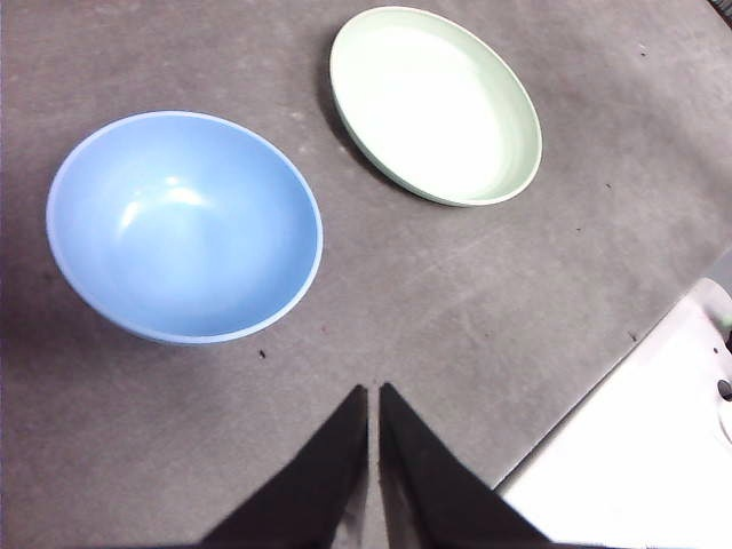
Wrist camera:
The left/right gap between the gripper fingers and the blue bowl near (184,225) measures 116 mm left.
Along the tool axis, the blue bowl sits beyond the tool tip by 200 mm.
